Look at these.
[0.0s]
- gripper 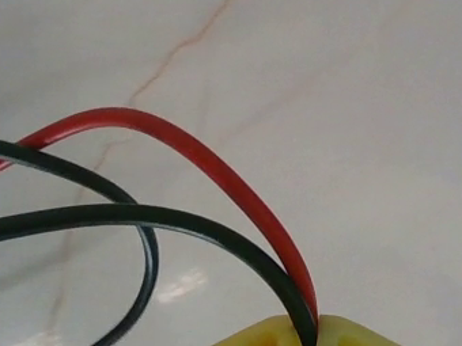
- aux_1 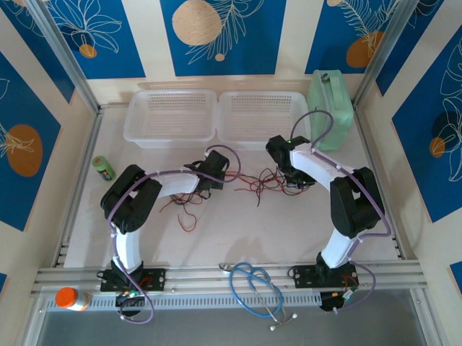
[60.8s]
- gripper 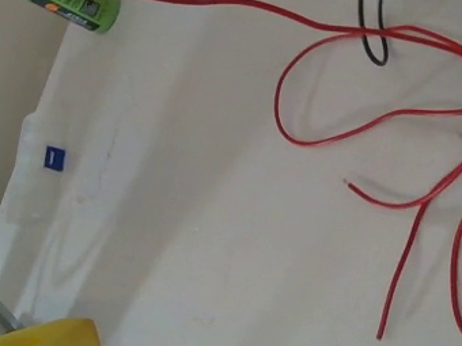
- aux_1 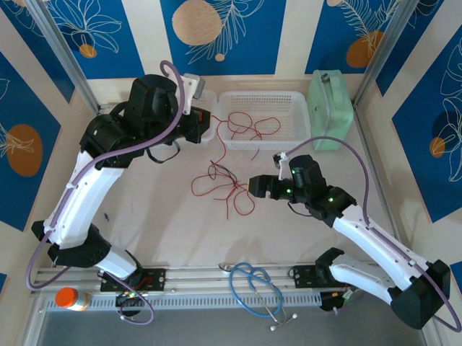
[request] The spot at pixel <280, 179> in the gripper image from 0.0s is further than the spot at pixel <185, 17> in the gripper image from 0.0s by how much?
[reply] 0.025 m farther.
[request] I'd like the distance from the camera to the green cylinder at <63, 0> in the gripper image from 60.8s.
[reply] Roughly 0.574 m from the viewpoint.
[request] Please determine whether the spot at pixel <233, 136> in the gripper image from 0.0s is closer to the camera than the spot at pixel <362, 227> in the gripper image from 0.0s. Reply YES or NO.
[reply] YES
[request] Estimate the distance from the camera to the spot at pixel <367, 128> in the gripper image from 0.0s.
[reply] 0.192 m from the camera.
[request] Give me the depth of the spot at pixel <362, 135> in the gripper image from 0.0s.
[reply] Estimated at 0.192 m.
